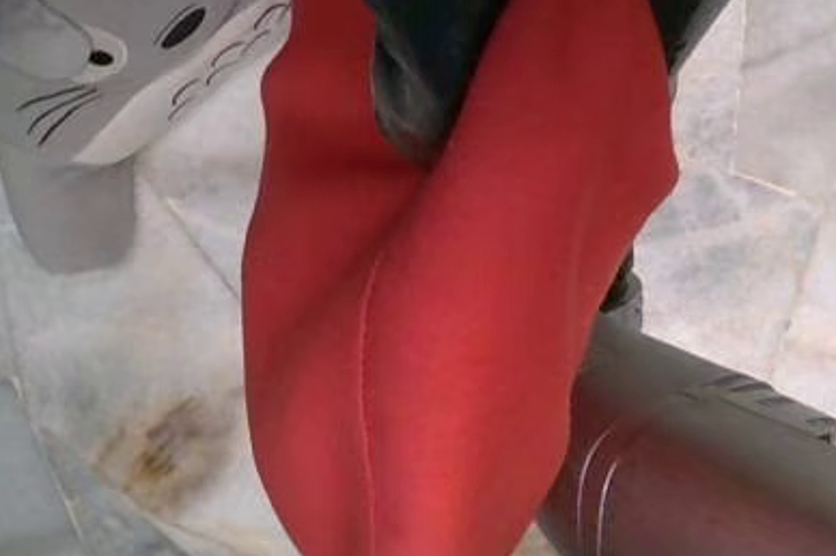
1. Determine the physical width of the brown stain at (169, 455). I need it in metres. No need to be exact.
It measures about 0.09 metres.
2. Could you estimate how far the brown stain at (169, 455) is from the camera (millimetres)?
913 millimetres.
